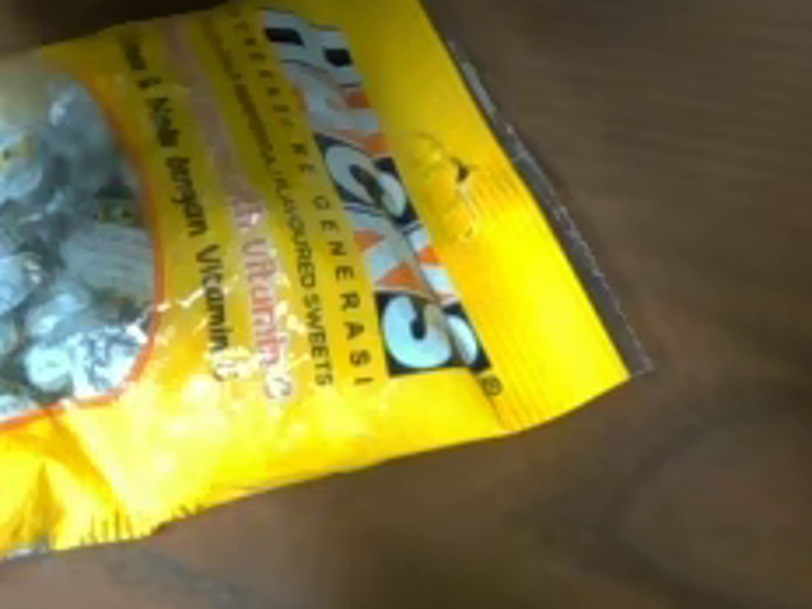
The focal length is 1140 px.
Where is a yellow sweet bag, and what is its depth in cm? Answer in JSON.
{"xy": [264, 285], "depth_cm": 18.8}
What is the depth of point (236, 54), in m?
0.213
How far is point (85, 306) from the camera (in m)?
0.189
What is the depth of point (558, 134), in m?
0.237
